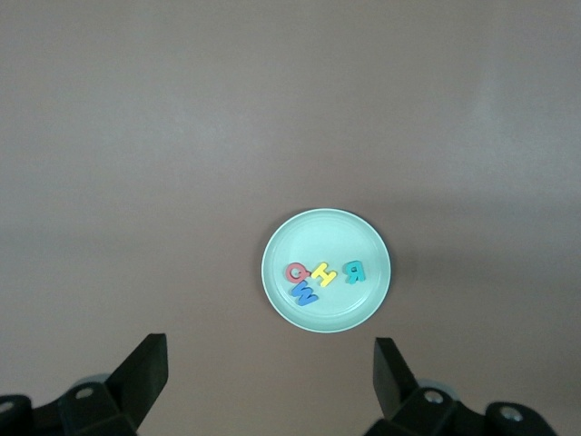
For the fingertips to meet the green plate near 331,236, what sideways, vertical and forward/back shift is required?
Should be 70 millimetres to the right, 4 millimetres up and 396 millimetres forward.
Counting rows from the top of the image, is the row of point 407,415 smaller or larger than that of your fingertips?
The row number is larger for point 407,415.
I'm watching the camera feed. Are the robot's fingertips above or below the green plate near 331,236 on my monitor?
In the image, the robot's fingertips are below the green plate near 331,236.
